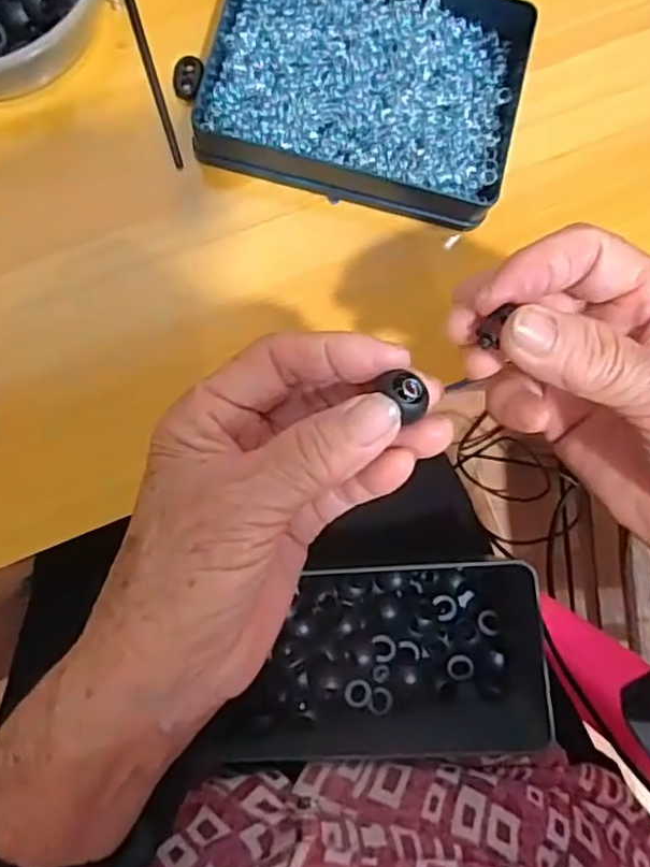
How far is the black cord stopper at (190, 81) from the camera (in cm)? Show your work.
Endpoints: (192, 55), (181, 100)
Real size ≈ 2.3 cm
Apparent size = √((192 − 181)² + (100 − 55)²) = 46 px
Focal length ≈ 680 px
Depth = focal length × real size ÷ apparent size = 680 × 2.3 ÷ 46 = 34.0 cm
